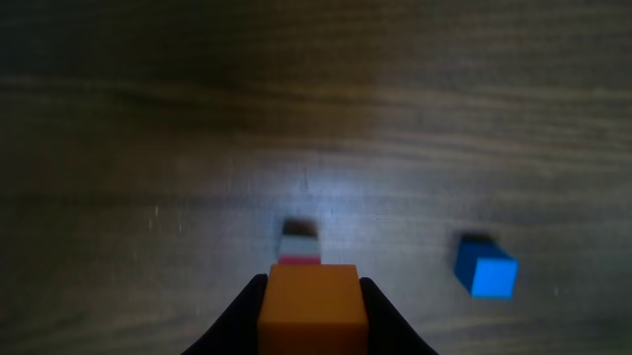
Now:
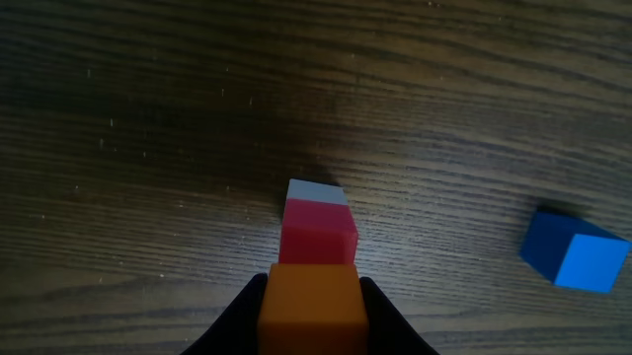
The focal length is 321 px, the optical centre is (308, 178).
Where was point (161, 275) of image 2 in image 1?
[193, 311]
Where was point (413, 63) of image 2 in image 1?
[356, 149]
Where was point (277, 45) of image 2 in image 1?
[261, 147]
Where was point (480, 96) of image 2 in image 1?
[406, 165]
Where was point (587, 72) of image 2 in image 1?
[479, 143]
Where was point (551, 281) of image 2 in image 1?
[469, 292]
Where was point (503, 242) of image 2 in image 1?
[440, 264]
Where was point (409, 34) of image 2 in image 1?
[350, 130]
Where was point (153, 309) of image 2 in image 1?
[189, 336]
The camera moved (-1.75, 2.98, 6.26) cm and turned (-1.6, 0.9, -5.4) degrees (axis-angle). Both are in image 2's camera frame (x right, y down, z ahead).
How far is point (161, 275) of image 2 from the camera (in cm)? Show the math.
Match in image 1: (193, 311)
Lens distortion: small
With the camera's turn undone = (193, 311) rotated by (1.6, -0.9, 5.4) degrees = (177, 290)
Parallax in x = 177 - 161 = 16 px
Pixels from centre = 177 - 308 = -131 px
Depth = (focal length * move right - pixels from centre * move ahead) / parallax = (321 * (-1.75) - (-131) * 6.26) / 16 = (-561.75 - (-820.06)) / 16 = 258.31 / 16 = 16.1 cm
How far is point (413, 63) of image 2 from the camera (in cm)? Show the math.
Match in image 1: (356, 149)
Lens distortion: small
With the camera's turn undone = (356, 149) rotated by (1.6, -0.9, 5.4) degrees = (354, 144)
Parallax in y = 144 - 63 = 81 px
Pixels from centre = 144 - 178 = -34 px
Depth = (focal length * move down - pixels from centre * move ahead) / parallax = (321 * 2.98 - (-34) * 6.26) / 81 = (956.58 - (-212.84)) / 81 = 1169.42 / 81 = 14.4 cm
